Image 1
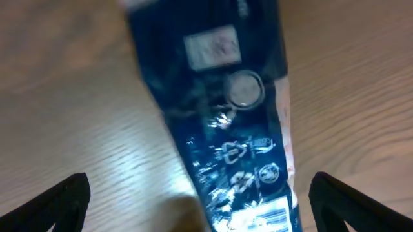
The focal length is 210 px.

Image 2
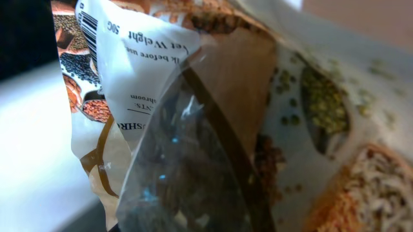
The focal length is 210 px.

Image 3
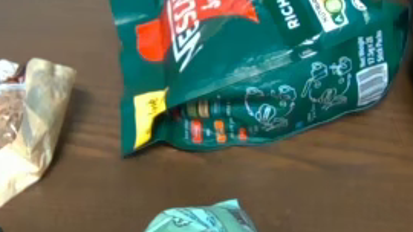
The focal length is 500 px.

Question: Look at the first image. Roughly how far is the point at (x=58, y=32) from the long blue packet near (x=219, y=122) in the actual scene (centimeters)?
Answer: 12.9

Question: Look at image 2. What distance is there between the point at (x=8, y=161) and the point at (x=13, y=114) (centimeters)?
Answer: 7.5

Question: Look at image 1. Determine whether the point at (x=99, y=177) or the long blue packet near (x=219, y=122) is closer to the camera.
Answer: long blue packet near (x=219, y=122)

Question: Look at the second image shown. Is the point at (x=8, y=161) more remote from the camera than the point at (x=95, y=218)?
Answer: Yes

